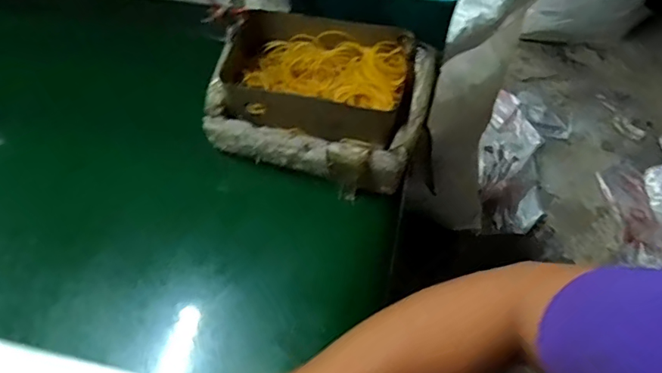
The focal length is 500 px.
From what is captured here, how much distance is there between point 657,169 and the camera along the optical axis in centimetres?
121.0

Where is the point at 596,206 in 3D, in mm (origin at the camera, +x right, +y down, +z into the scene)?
(646, 48, 1236)

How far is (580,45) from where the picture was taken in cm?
141.5

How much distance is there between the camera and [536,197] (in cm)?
119.4

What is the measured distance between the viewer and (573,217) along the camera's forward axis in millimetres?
1181

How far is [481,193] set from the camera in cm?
121.0

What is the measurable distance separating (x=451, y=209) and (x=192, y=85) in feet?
2.535

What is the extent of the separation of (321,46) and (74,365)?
0.371m

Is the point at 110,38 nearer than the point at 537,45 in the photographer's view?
Yes

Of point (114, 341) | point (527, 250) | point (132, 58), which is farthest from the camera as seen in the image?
point (527, 250)

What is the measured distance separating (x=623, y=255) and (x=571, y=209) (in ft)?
0.487

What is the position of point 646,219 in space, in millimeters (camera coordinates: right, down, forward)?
(723, 75, 1166)

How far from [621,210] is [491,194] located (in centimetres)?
28.6

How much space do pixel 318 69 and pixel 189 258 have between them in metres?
0.225

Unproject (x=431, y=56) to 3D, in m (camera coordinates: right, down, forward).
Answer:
(0.098, -0.127, 0.495)

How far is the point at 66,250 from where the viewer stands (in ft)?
1.505

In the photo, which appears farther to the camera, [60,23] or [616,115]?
[616,115]

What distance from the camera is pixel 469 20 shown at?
80.9 centimetres

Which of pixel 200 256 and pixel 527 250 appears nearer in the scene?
pixel 200 256

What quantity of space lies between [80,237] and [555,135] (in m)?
1.176

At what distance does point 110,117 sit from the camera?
53.8 cm

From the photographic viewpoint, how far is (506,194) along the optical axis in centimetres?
118.8

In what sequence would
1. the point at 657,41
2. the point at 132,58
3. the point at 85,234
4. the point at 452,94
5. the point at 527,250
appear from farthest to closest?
the point at 657,41, the point at 527,250, the point at 452,94, the point at 132,58, the point at 85,234
